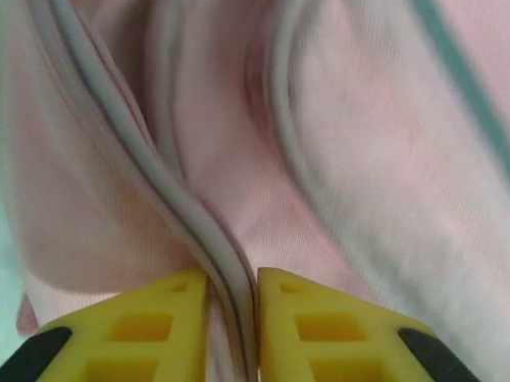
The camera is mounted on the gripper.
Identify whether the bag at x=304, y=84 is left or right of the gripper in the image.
Right.
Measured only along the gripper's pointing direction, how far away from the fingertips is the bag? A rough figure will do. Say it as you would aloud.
Six centimetres.
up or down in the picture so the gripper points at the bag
Up.
